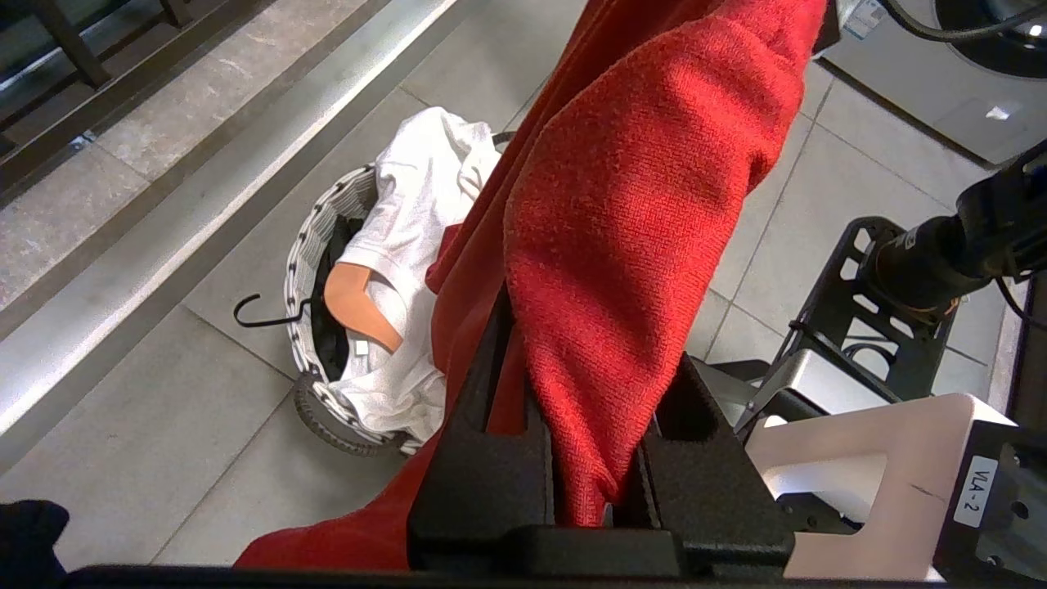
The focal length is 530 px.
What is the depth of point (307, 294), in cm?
64.6
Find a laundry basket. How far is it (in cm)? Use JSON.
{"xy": [350, 197], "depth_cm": 68.2}
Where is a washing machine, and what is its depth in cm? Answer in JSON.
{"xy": [968, 87], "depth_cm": 129.6}
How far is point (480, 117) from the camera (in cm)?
116.6
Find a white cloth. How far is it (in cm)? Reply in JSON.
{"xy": [438, 160], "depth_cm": 67.8}
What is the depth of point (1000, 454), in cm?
28.5
